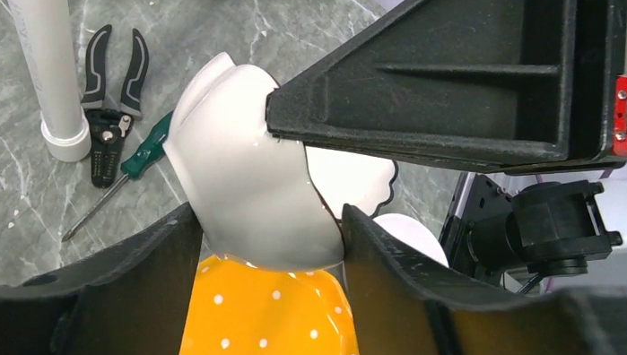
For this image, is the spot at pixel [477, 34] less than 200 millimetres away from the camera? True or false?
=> True.
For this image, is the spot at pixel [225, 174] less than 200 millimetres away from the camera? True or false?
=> True.
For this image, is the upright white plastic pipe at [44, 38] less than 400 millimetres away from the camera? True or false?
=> True.
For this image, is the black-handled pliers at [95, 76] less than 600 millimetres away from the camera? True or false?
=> True.
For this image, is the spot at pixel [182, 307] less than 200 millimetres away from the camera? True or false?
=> True.
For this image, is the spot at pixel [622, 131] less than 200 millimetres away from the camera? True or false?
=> True.
